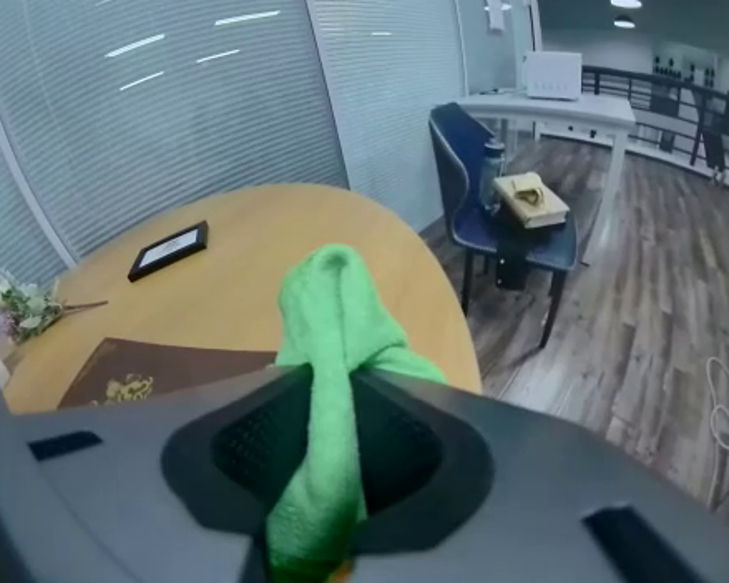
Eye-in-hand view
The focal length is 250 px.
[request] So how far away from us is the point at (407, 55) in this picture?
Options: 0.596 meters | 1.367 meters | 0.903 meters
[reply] 0.903 meters
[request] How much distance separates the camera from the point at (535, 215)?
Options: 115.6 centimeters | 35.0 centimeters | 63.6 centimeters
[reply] 63.6 centimeters
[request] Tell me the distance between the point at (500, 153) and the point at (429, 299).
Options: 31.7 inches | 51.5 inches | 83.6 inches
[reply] 31.7 inches
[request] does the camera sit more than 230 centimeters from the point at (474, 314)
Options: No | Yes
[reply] No
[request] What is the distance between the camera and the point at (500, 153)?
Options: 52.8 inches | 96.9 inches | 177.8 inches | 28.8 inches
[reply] 28.8 inches
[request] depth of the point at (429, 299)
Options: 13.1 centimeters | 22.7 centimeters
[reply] 22.7 centimeters
